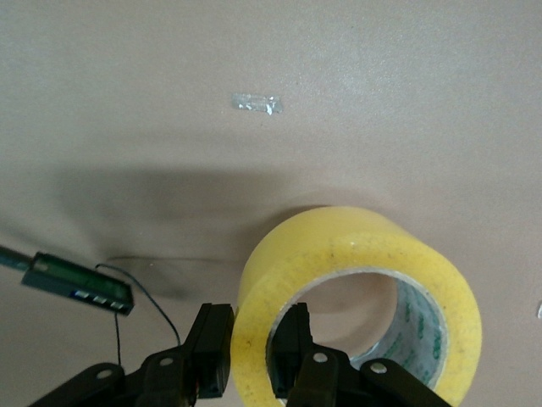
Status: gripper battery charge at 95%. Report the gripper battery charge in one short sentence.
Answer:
The gripper battery charge is 95%.
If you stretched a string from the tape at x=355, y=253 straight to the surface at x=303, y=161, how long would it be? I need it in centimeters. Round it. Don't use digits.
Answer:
nine centimetres
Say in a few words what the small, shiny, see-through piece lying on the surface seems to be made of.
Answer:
Clear plastic film
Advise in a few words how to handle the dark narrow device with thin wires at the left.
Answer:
Avoid pulling its wires
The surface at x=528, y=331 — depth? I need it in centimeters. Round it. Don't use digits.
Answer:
twenty-two centimetres
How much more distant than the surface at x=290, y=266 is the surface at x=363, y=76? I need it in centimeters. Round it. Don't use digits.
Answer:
six centimetres
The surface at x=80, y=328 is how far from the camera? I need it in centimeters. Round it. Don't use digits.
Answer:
twenty-two centimetres
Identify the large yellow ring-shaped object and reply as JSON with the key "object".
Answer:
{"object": "roll of tape"}
